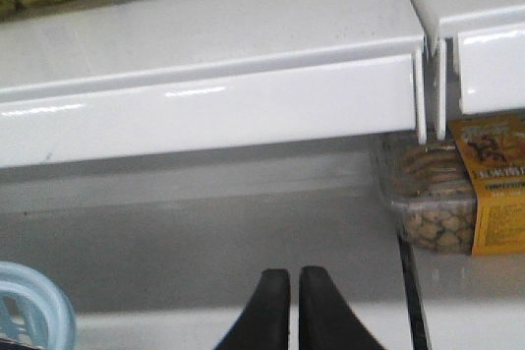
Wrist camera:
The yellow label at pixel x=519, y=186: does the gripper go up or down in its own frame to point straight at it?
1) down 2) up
1
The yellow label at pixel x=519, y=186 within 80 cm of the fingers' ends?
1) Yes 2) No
1
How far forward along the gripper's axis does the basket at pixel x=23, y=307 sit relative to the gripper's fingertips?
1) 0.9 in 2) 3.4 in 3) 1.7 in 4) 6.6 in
4
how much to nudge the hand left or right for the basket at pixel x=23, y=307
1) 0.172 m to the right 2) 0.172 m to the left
2
